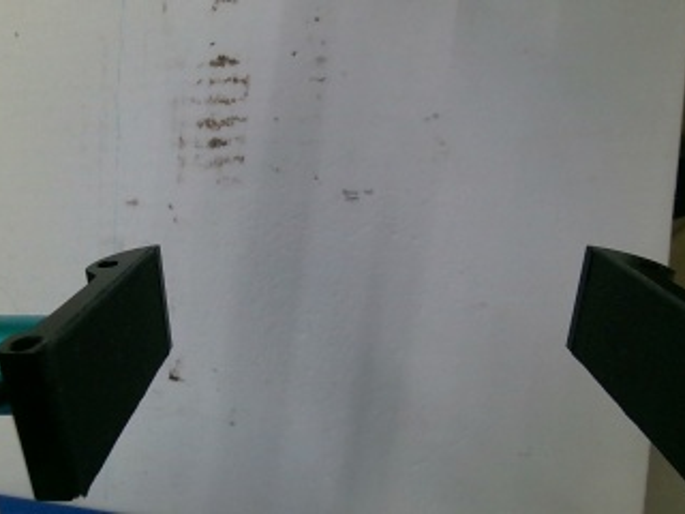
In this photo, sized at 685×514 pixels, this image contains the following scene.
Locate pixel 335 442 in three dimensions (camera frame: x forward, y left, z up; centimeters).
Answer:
(25.7, 0.4, -10.3)

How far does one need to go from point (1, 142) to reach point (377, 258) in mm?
236

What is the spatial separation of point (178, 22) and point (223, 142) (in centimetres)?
7.3

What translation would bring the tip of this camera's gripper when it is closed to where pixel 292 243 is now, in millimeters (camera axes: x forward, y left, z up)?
(142, 34, 15)

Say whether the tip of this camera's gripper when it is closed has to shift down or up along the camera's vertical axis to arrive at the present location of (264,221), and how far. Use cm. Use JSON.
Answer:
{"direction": "up", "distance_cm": 2.7}

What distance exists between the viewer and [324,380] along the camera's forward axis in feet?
0.842

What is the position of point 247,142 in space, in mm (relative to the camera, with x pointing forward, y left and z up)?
(257, 53, 64)

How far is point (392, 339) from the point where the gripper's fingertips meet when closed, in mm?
145

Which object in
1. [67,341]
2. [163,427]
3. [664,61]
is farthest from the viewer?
[163,427]

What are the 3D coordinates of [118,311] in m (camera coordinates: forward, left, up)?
(0.083, 0.041, -0.010)

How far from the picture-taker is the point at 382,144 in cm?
25.0

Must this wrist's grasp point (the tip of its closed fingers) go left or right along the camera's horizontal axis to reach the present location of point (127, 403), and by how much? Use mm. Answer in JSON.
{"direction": "left", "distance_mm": 46}

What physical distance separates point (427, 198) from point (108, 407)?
19.9 centimetres

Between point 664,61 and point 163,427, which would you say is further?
point 163,427

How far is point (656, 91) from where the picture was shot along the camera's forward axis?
237mm

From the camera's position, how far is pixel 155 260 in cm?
10.0

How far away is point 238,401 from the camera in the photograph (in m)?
0.262

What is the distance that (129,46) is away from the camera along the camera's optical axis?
0.859 ft

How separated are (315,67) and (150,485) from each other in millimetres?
258

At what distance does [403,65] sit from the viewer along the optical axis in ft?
0.811

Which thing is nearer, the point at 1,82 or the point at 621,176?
the point at 621,176

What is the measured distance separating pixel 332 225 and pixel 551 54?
0.143 m

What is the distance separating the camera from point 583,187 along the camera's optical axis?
0.791ft

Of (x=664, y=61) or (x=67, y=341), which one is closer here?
(x=67, y=341)

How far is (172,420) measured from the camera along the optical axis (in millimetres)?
266

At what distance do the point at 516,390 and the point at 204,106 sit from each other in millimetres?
230

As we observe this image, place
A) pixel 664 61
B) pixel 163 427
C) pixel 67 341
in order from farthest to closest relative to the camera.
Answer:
pixel 163 427, pixel 664 61, pixel 67 341
